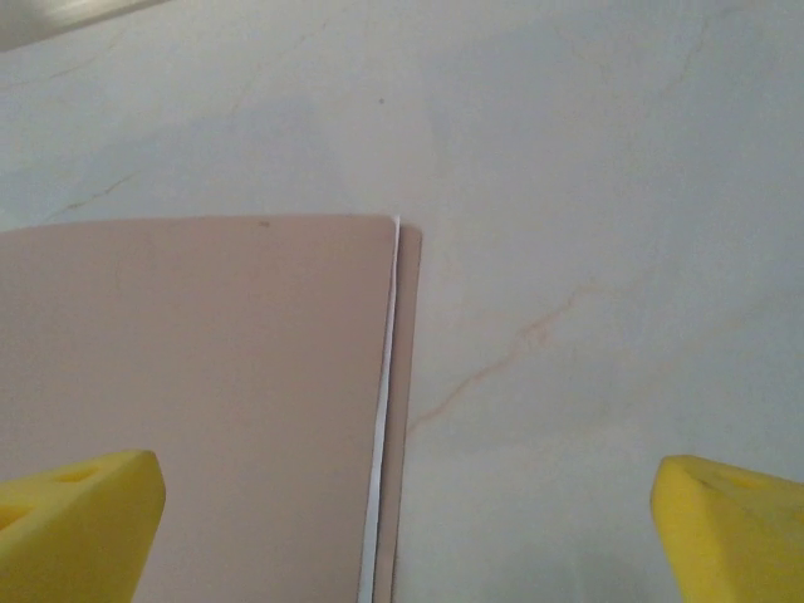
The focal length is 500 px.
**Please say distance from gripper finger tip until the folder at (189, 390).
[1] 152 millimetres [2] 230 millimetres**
[1]

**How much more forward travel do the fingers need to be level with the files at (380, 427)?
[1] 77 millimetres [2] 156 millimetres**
[1]

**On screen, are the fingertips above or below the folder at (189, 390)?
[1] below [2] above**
[1]

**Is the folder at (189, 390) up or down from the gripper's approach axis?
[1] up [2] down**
[2]

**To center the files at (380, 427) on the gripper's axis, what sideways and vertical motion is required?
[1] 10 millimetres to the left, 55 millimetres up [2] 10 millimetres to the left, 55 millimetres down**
[2]

